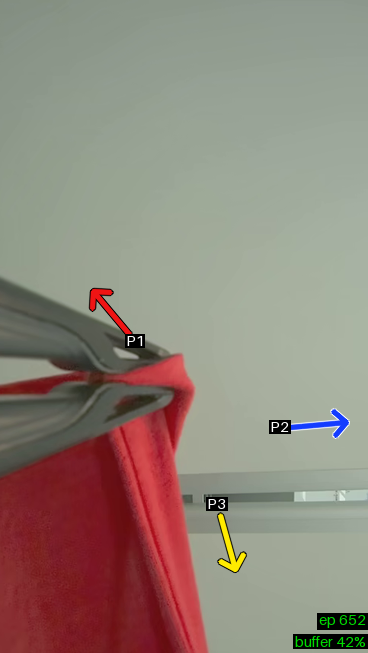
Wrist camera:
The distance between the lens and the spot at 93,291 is forty-seven centimetres.
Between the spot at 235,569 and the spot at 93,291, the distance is thirty-nine centimetres.
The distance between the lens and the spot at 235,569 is forty-three centimetres.
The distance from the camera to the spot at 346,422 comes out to forty-three centimetres.
